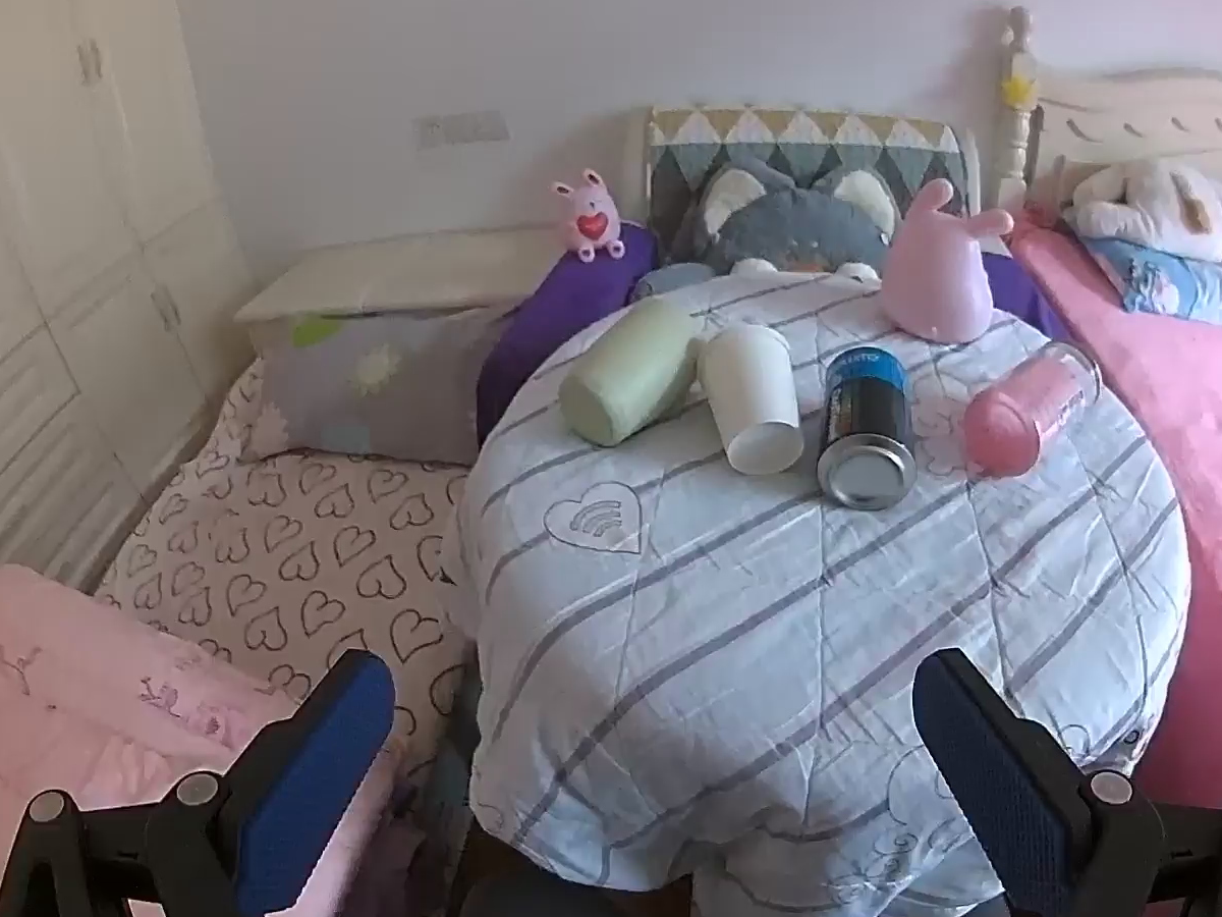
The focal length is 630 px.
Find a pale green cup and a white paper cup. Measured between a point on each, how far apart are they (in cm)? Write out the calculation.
Pale green cup: pixel (637, 371), depth ≈ 44.3 cm
White paper cup: pixel (744, 366), depth ≈ 42.7 cm
Difference in the image plane ≈ 7.4 cm
Depth difference = 44.3 - 42.7 = 1.6 cm
Total distance = sqrt(difference in the image plane^2 + depth difference^2) = sqrt(7.4^2 + 1.6^2) = 7.6 cm
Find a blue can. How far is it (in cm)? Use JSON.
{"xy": [864, 468], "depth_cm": 37.3}
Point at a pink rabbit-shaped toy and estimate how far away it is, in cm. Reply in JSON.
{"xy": [937, 288], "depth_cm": 51.6}
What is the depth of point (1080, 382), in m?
0.400
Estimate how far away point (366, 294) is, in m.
1.350
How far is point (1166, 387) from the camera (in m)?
0.711
